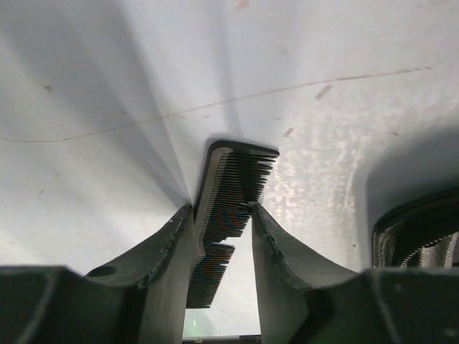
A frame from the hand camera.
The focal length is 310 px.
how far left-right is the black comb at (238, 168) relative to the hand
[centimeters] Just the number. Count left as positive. -0.6
